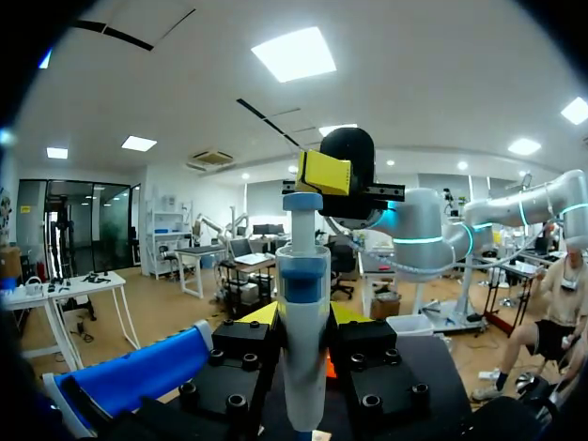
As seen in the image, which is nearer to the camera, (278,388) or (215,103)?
(278,388)

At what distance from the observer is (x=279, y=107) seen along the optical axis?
7.402 ft

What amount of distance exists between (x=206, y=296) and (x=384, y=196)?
329.9 centimetres

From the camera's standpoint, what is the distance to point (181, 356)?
0.197 metres

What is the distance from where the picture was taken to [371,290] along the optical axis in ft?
5.595

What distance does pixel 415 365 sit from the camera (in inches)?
15.38

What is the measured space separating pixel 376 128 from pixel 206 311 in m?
3.641

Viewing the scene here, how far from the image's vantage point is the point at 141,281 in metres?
3.207

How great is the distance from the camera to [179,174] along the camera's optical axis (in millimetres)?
4524

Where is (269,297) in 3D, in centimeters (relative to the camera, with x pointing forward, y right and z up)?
(266.4, -35.9, -109.4)

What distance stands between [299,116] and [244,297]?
8.511 feet

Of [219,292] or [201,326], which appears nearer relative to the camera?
[201,326]

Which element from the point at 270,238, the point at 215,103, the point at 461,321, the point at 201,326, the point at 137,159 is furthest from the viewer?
the point at 270,238

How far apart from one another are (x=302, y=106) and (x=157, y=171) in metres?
3.854

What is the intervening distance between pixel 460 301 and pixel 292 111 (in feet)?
10.459

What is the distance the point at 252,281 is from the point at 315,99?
105.36 inches

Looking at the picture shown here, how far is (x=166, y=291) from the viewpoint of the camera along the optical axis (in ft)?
9.403

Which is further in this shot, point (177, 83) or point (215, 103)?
point (215, 103)

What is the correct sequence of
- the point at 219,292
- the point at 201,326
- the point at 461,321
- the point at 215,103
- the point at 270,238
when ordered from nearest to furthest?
the point at 201,326
the point at 461,321
the point at 215,103
the point at 219,292
the point at 270,238

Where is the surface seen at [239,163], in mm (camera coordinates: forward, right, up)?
(4585, -1312, 1381)

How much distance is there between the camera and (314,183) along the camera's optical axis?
0.398 feet

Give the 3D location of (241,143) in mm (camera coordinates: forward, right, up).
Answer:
(3350, -951, 1410)

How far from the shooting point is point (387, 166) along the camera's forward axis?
13.988 feet
